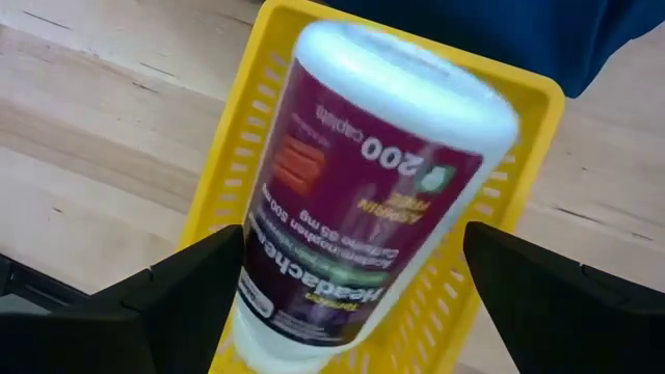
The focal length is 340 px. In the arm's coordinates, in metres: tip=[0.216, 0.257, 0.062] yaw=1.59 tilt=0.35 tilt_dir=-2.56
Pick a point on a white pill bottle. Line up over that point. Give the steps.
White pill bottle: at (393, 135)
Going straight down, the gripper lands at: (363, 242)
Offset right in the image ≈ 0.010 m
Offset up in the image ≈ 0.032 m
Image right, in the arm's axes = (cos(yaw), sin(yaw)) = (cos(1.59), sin(1.59)) = (-0.019, 1.000)
Image up, in the arm's axes = (-sin(yaw), cos(yaw)) = (-1.000, -0.019)
Move = offset right × image right + offset up × image up = 0.010 × (-0.019, 1.000) + 0.032 × (-1.000, -0.019) = (-0.032, 0.009) m
Goal = tip + move = (0.216, 0.257) + (-0.032, 0.009) = (0.184, 0.266) m
Length of the move = √((-0.032)² + 0.009²) = 0.033 m
Lined up before the move (within 0.02 m)? 0.033 ≥ 0.02, so no
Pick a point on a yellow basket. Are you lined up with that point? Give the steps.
Yellow basket: at (414, 343)
Going straight down, the gripper lands at: (363, 242)
Offset right in the image ≈ 0.019 m
Offset up in the image ≈ -0.058 m
Image right, in the arm's axes = (cos(yaw), sin(yaw)) = (cos(1.59), sin(1.59)) = (-0.019, 1.000)
Image up, in the arm's axes = (-sin(yaw), cos(yaw)) = (-1.000, -0.019)
Move = offset right × image right + offset up × image up = 0.019 × (-0.019, 1.000) + (-0.058) × (-1.000, -0.019) = (0.058, 0.020) m
Goal = tip + move = (0.216, 0.257) + (0.058, 0.020) = (0.274, 0.277) m
Length of the move = √(0.058² + 0.020²) = 0.061 m
Lined up (within 0.02 m)? 0.061 ≥ 0.02, so no
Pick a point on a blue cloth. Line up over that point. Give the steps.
Blue cloth: at (553, 36)
Going straight down, the gripper lands at: (363, 242)
Offset right in the image ≈ 0.071 m
Offset up in the image ≈ 0.076 m
Image right, in the arm's axes = (cos(yaw), sin(yaw)) = (cos(1.59), sin(1.59)) = (-0.019, 1.000)
Image up, in the arm's axes = (-sin(yaw), cos(yaw)) = (-1.000, -0.019)
Move = offset right × image right + offset up × image up = 0.071 × (-0.019, 1.000) + 0.076 × (-1.000, -0.019) = (-0.077, 0.070) m
Goal = tip + move = (0.216, 0.257) + (-0.077, 0.070) = (0.139, 0.327) m
Length of the move = √((-0.077)² + 0.070²) = 0.104 m
Lined up before the move (within 0.02 m)? 0.104 ≥ 0.02, so no
